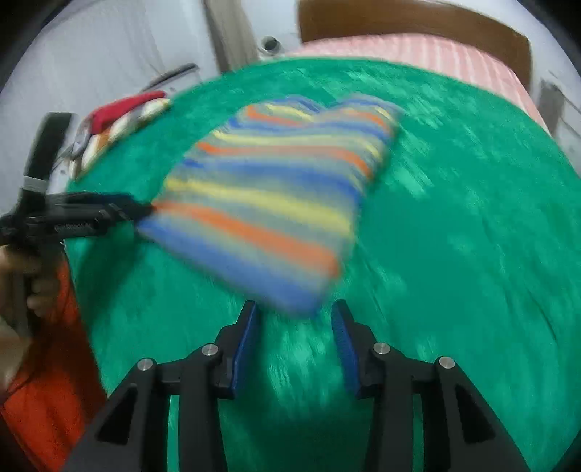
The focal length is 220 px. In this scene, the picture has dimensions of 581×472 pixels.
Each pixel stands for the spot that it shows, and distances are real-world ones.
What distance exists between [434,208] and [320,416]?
0.173 metres

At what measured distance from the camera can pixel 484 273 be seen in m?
0.119

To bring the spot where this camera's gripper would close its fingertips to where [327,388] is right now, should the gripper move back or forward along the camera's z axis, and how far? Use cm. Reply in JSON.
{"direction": "back", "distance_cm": 3.0}

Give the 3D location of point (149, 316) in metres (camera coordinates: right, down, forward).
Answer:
(-0.110, 0.051, 0.136)

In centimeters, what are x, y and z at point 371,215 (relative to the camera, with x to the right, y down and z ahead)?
(5.8, -2.6, 16.2)

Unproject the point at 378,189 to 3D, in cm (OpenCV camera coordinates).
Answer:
(7.2, -5.2, 17.8)

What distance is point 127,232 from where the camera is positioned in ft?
0.636

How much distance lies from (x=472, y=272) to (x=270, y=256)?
0.144 m

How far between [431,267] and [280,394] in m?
0.124

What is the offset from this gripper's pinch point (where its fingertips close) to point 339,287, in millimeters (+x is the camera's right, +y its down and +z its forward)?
(26, -13, 3)

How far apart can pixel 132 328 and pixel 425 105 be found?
21.41 inches

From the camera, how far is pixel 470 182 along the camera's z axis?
175 mm

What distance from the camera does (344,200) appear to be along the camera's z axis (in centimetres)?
15.1

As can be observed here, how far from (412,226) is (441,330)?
0.264 feet

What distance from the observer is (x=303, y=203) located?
0.150 meters

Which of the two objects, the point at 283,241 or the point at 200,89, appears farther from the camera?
the point at 200,89

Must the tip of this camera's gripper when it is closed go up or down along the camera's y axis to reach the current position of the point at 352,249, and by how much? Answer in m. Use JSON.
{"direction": "up", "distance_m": 0.037}

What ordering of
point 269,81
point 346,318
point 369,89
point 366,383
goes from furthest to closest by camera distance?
point 269,81 → point 369,89 → point 346,318 → point 366,383

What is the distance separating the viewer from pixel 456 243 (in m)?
0.137

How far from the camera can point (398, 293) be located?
0.410ft

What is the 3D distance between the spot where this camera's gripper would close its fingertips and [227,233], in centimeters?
6.8

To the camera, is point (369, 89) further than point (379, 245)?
Yes

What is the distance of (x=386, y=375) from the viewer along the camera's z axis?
62 millimetres

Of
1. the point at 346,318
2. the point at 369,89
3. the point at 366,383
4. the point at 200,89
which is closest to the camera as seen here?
the point at 366,383

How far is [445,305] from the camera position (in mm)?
114

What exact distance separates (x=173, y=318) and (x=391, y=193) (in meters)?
0.198

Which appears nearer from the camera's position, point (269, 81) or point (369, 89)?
point (369, 89)
